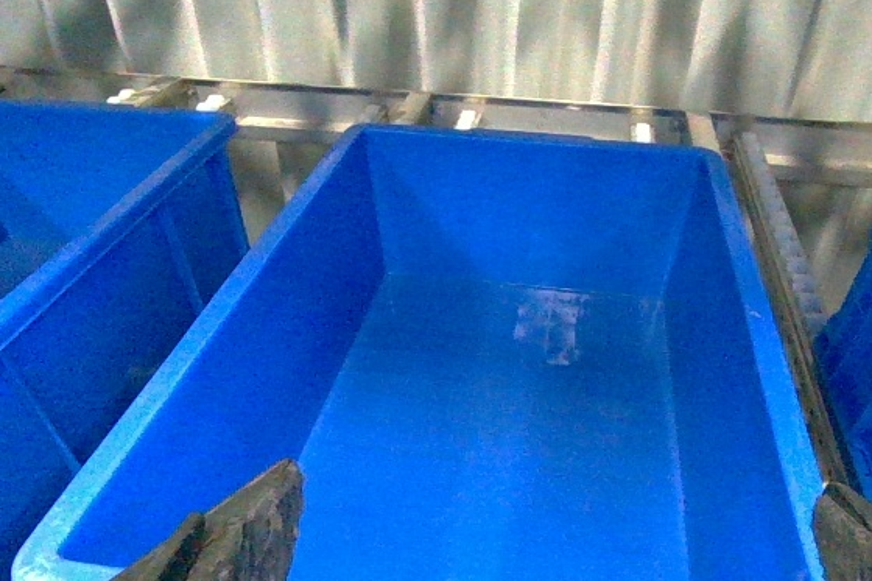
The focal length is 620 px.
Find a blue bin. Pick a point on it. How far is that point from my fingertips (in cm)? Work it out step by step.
Where the fingertips would meet: at (552, 480), depth ≈ 10.2 cm
Blue bin: at (156, 483), depth ≈ 31.9 cm
Ahead = object depth - fingertip depth = 31.9 - 10.2 = 21.7 cm
Right of the fingertips ≈ -18.6 cm
Down from the fingertips ≈ 4.8 cm
Distance = sqrt(ahead^2 + right^2 + down^2) = sqrt(21.7^2 + (-18.6)^2 + 4.8^2) = 29.0 cm
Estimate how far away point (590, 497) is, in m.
0.484
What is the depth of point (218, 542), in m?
0.081
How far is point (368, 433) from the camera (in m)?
0.531
